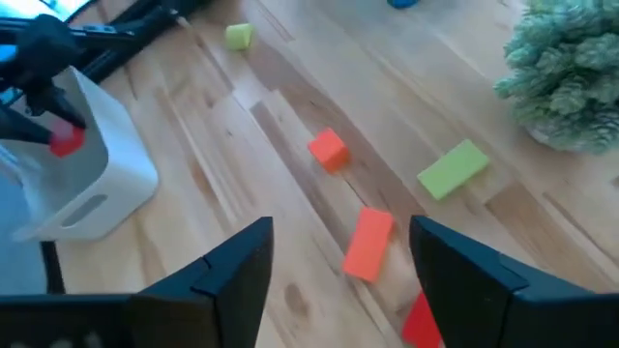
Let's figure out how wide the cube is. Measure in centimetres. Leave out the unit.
4.5
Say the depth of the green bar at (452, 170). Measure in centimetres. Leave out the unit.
29.0
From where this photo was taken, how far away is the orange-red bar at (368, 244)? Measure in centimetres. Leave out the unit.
27.6
